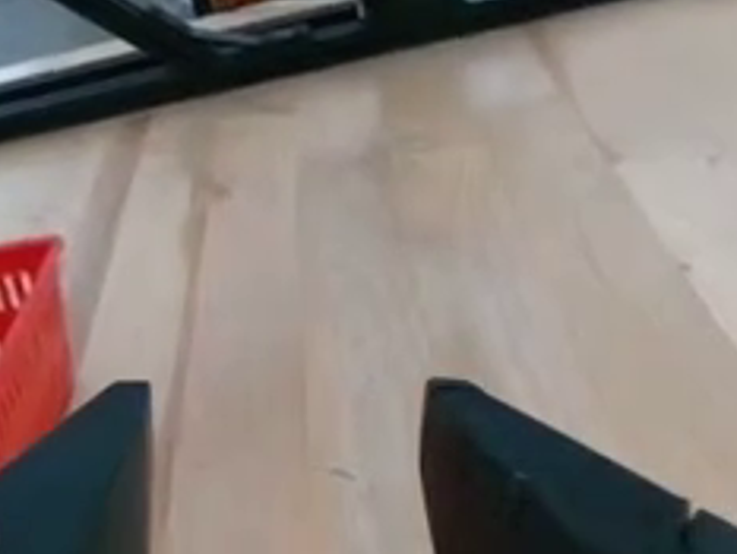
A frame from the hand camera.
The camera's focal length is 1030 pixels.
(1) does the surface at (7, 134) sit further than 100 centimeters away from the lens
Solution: No
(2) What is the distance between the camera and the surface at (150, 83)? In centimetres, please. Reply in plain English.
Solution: The camera is 65.3 centimeters from the surface at (150, 83).
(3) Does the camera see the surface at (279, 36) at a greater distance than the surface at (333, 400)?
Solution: Yes
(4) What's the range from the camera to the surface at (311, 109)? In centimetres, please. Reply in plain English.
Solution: Depth: 60.0 centimeters.
